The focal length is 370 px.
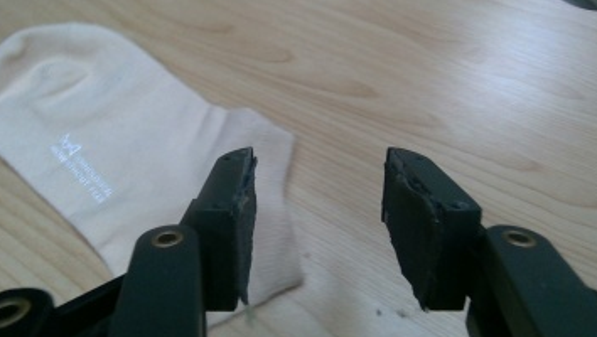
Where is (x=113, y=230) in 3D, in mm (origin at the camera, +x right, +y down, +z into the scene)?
(-76, 25, 149)

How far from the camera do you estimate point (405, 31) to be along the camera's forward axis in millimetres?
216

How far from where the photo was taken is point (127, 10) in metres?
0.22

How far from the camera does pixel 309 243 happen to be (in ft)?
0.49

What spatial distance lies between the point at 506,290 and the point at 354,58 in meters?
0.16

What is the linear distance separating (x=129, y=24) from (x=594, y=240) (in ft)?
0.84

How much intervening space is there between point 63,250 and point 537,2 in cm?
29.8

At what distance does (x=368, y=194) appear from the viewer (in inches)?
6.37

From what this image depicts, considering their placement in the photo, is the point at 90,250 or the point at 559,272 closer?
the point at 559,272

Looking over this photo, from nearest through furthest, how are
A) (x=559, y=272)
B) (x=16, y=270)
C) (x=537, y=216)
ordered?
(x=559, y=272)
(x=16, y=270)
(x=537, y=216)

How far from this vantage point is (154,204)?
15.5 cm

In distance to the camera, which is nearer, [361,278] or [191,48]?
[361,278]

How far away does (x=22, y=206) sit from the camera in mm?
152

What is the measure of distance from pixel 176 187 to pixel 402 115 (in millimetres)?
114

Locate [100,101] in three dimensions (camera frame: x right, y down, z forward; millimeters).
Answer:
(-100, -34, 181)

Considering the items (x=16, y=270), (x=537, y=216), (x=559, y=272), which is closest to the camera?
(x=559, y=272)

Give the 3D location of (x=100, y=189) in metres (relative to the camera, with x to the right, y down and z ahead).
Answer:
(-0.086, 0.009, 0.158)

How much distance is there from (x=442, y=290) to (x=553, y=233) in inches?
4.32

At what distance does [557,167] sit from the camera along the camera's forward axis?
0.567 ft

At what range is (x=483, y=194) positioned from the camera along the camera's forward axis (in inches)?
6.46

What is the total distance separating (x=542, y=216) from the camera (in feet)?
0.52

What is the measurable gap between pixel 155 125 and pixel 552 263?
16.2 cm
